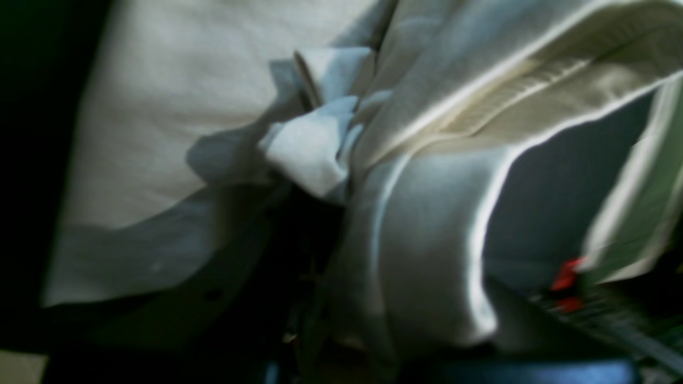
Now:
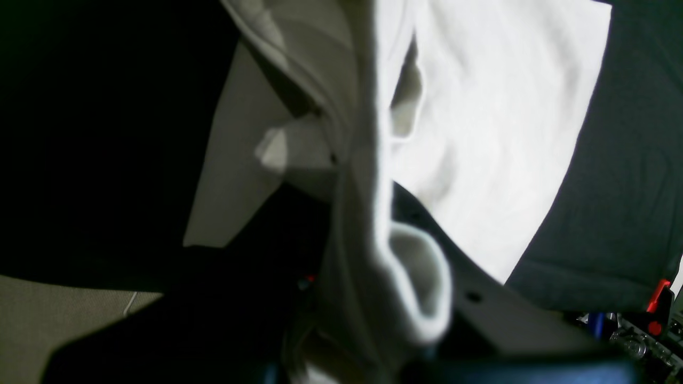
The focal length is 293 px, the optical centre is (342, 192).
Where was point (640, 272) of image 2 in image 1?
[545, 258]
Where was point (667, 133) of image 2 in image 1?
[567, 136]
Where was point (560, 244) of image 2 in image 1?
[488, 242]
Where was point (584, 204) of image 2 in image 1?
[506, 202]
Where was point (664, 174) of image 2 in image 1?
[563, 172]
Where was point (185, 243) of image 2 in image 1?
[41, 299]
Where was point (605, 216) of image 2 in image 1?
[522, 212]
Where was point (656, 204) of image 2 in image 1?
[558, 198]
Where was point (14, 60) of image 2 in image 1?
out of view
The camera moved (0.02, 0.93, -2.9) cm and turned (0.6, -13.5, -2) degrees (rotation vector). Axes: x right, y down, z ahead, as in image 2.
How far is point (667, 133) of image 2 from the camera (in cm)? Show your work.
Same point in image 1: (567, 136)
Lens distortion: too large to triangulate
Estimated depth ≈ 31.0 cm
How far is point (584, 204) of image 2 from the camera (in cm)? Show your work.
Same point in image 1: (506, 202)
Lens distortion: small
Without the rotation = (506, 202) rotated by (-0.6, 13.5, 2) degrees = (612, 215)
Parallax in x = 612 − 584 = 28 px
Pixels from centre = 612 − 342 = 270 px
Depth = (focal length × move right − pixels from centre × move ahead) ÷ parallax = (293 × 0.02 − 270 × (-2.9)) ÷ 28 = (5.86 − (-783)) ÷ 28 = 788.86 ÷ 28 = 28.2 cm
